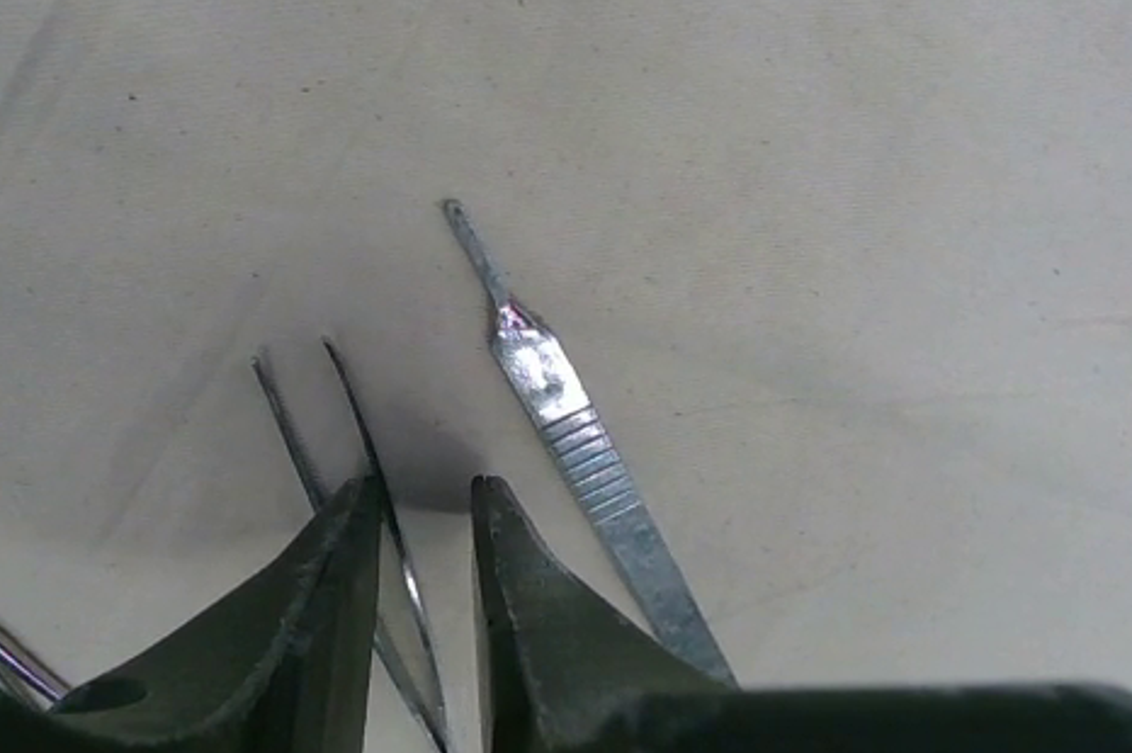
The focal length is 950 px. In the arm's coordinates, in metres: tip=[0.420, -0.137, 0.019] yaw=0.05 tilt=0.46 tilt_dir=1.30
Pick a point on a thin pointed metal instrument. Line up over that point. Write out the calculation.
Thin pointed metal instrument: pixel (530, 355)
Spot straight below the gripper: (426, 483)
Offset right in the image ≈ 0.016 m
Offset up in the image ≈ 0.021 m
Image right, in the arm's axes = (cos(yaw), sin(yaw)) = (cos(0.05), sin(0.05)) = (0.999, 0.050)
Image up, in the arm's axes = (-sin(yaw), cos(yaw)) = (-0.050, 0.999)
Move = offset right · image right + offset up · image up = 0.016 · (0.999, 0.050) + 0.021 · (-0.050, 0.999) = (0.015, 0.022) m
New position = tip + move = (0.420, -0.137) + (0.015, 0.022) = (0.435, -0.115) m
Distance to move = √(0.015² + 0.022²) = 0.027 m
Lined up before the move (within 0.02 m)? 0.027 ≥ 0.02, so no
